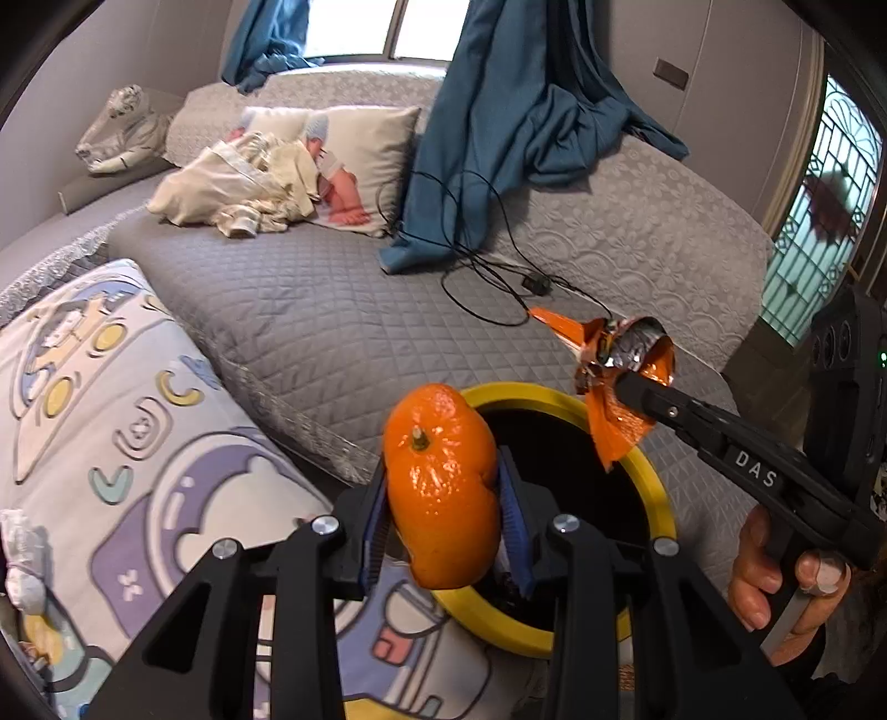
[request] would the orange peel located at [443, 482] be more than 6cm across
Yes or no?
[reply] No
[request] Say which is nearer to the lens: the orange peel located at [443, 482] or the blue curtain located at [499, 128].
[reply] The orange peel
